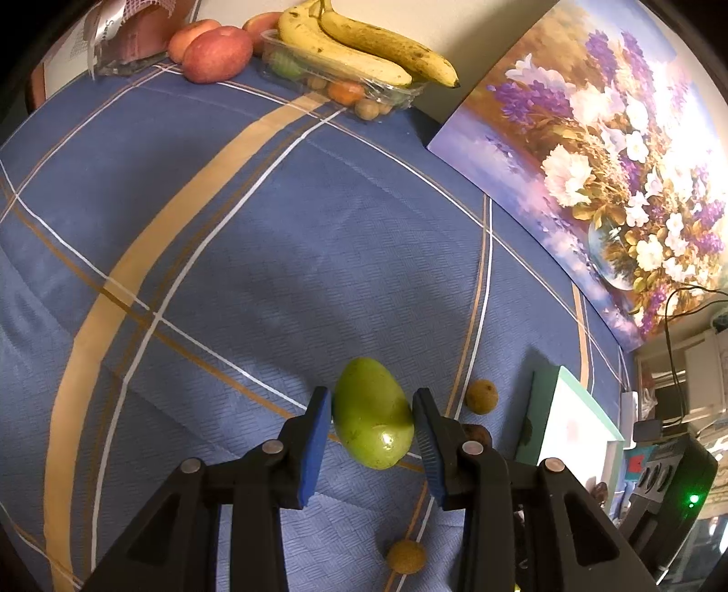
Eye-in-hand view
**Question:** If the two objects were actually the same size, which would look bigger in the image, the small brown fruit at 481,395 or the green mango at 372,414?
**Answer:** The green mango

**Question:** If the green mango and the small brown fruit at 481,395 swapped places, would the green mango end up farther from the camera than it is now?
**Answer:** Yes

